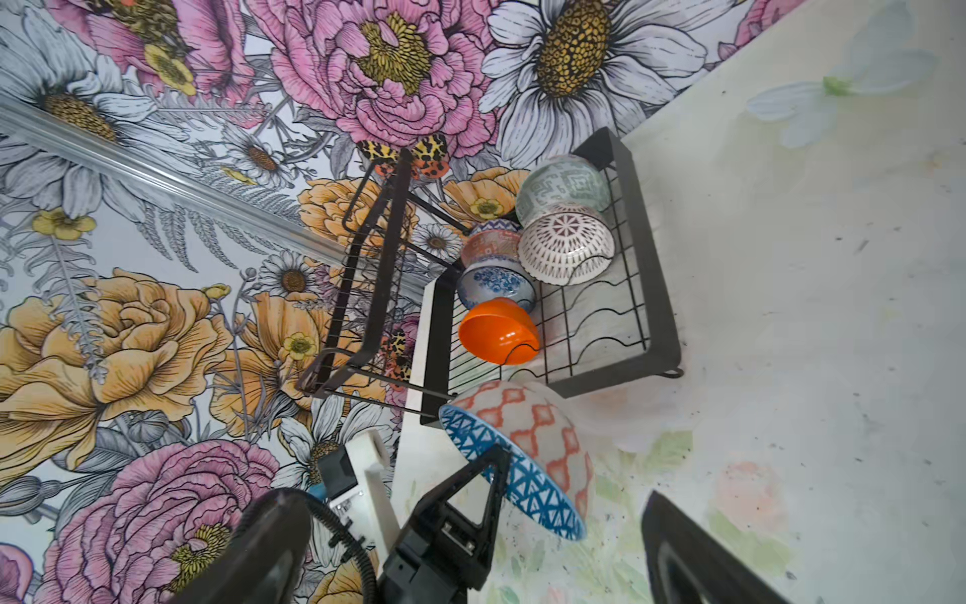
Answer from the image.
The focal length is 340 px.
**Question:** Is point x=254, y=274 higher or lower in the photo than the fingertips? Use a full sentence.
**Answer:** In the photo, point x=254, y=274 appears higher than the fingertips.

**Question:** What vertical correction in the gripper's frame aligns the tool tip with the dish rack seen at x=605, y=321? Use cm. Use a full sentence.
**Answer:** The up/down offset of the dish rack seen at x=605, y=321 from the tool axis, in the tool frame, is 9.1 centimeters down.

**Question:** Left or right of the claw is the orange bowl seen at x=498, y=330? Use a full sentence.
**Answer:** The orange bowl lies to the gripper's right.

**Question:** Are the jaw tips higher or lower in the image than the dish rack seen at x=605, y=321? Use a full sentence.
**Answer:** The jaw tips are lower in the image.

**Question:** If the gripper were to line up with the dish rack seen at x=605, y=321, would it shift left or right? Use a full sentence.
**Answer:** Relative to the end effector, the dish rack seen at x=605, y=321 falls on the right.

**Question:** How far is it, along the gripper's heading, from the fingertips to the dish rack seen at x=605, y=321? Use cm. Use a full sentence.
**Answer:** Along where the gripper points, the separation between its tips and the dish rack seen at x=605, y=321 is 28.2 centimeters.

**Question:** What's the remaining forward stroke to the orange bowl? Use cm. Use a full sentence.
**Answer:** Measured along the approach axis, the fingertips are short of the orange bowl by 35.7 centimeters.

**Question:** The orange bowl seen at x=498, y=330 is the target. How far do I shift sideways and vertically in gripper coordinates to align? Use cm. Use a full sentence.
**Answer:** To line the gripper up with the orange bowl seen at x=498, y=330 in its own frame, it should move 3.0 centimeters to the right and 14.3 centimeters down.

